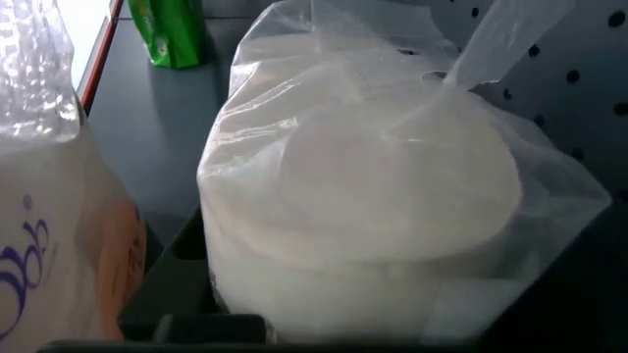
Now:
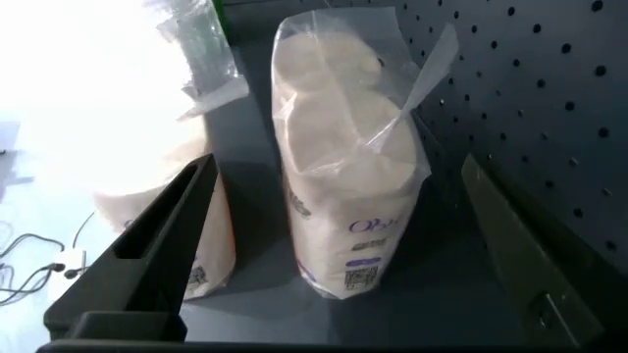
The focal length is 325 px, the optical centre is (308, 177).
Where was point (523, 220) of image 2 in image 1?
on the gripper
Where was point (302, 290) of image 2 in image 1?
out of view
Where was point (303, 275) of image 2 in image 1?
out of view
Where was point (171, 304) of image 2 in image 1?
on the gripper
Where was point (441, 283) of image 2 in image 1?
out of view
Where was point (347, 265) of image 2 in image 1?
out of view
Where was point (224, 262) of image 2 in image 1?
out of view
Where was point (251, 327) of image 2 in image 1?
out of view
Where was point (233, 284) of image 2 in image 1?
out of view
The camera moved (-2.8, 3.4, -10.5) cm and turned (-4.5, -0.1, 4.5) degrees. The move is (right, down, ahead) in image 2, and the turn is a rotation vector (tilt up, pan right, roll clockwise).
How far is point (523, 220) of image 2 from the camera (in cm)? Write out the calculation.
Match in image 1: it moves with the camera, so can't triangulate
Estimated depth ≈ 8.8 cm
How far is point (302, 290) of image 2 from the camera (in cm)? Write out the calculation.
Match in image 1: out of view, so can't triangulate
Estimated depth ≈ 27.4 cm
